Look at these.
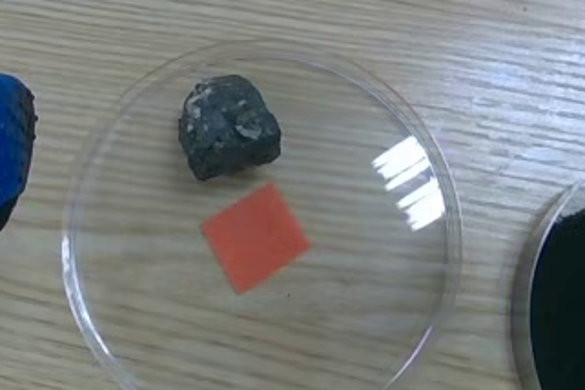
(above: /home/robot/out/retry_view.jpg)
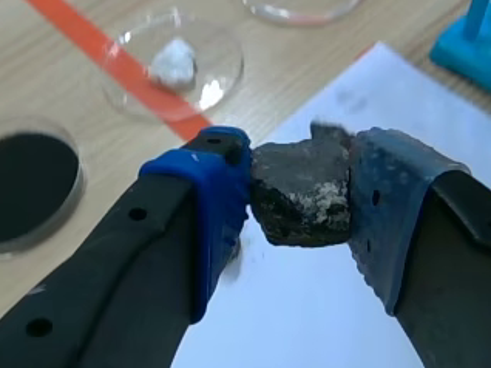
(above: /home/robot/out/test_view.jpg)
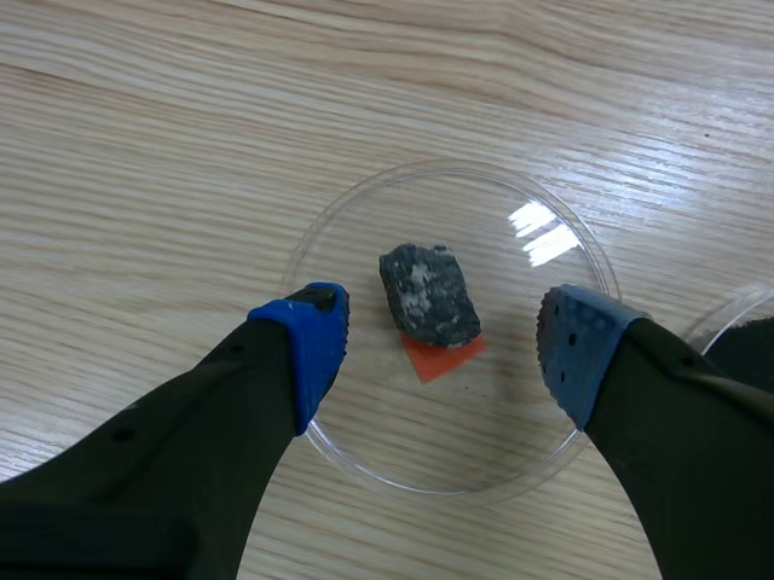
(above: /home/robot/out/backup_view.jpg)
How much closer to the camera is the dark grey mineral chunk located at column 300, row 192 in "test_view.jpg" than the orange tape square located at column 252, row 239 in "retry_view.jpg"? 2.9 centimetres.
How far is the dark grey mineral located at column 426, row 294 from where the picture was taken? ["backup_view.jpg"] Roughly 11.9 centimetres.
